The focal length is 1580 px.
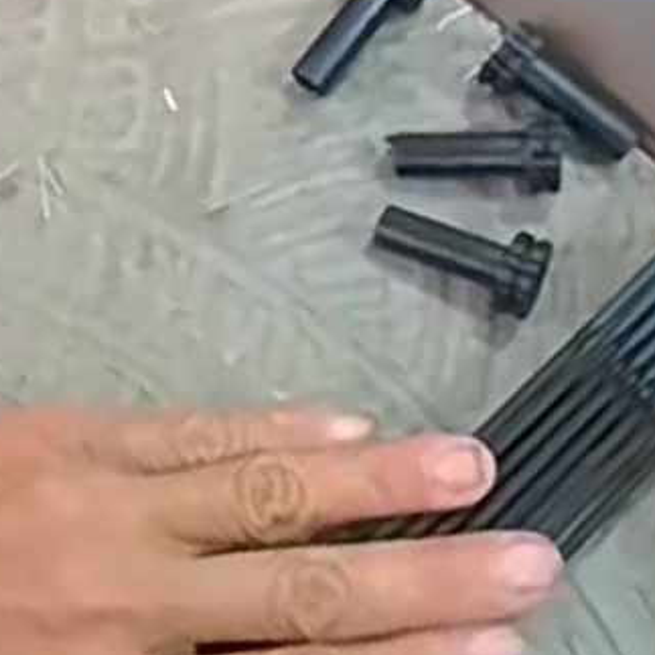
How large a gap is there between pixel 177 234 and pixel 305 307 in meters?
0.03

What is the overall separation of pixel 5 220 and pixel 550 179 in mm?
122

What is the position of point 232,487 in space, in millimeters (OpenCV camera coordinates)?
(-19, 31, 311)

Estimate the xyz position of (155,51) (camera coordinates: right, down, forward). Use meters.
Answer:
(-0.040, -0.065, 0.367)

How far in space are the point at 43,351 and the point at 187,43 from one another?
0.268 feet

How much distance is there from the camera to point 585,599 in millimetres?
327

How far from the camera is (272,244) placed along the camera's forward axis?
351mm

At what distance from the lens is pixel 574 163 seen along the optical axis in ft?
1.17

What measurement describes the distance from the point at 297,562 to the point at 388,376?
5.5 cm

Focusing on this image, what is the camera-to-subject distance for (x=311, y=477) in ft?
1.03

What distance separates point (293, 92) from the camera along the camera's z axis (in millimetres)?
361

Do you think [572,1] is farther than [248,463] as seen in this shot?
Yes

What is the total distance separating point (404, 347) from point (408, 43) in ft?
0.24

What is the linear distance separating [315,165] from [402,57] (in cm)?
3.5

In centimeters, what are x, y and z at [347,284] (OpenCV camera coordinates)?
(0.5, -0.9, 34.9)

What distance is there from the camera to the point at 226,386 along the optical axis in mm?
337

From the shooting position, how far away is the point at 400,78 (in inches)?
14.34

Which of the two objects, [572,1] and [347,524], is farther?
[572,1]

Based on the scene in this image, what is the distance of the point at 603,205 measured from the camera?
355 millimetres

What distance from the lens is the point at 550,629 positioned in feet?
1.07
